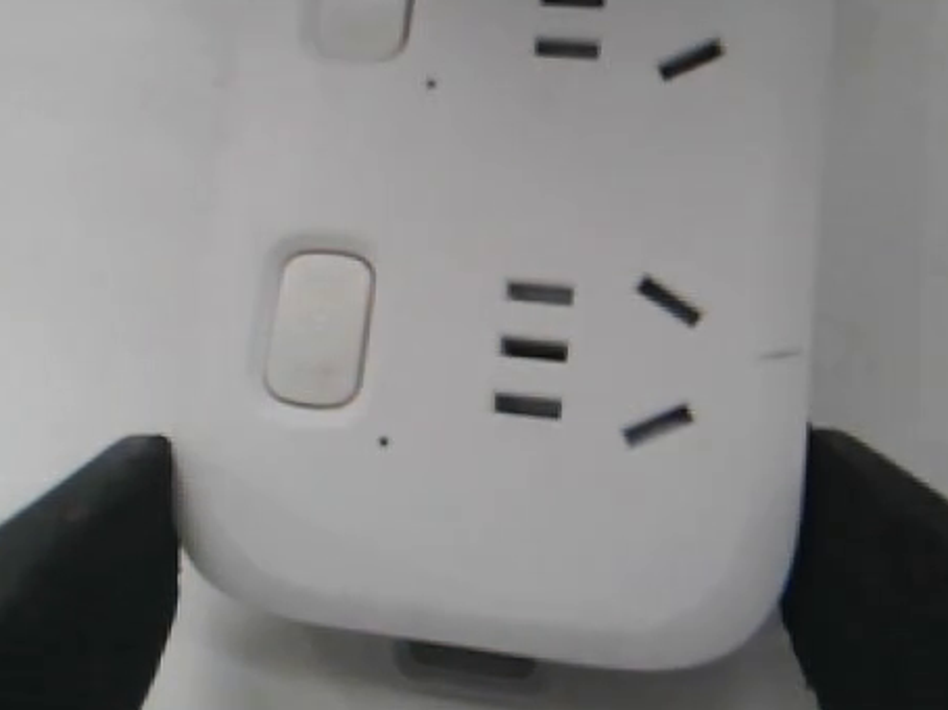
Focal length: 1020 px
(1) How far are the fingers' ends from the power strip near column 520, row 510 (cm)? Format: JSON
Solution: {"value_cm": 1.5}
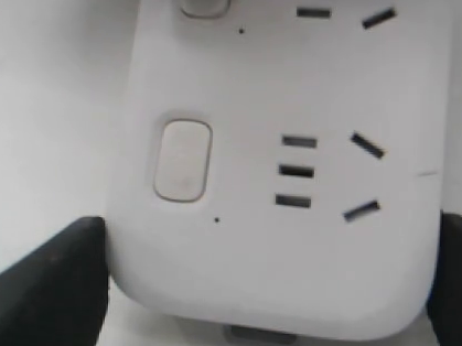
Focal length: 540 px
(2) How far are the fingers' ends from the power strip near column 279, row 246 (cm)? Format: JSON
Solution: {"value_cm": 1.6}
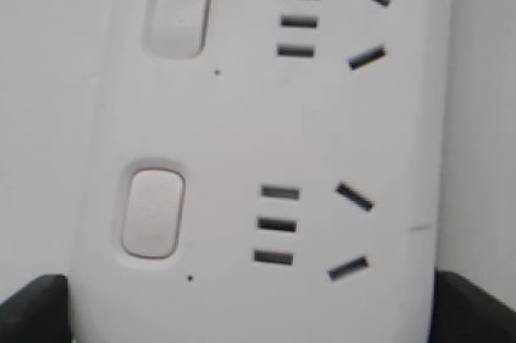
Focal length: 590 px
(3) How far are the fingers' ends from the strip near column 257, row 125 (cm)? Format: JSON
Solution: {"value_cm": 4.3}
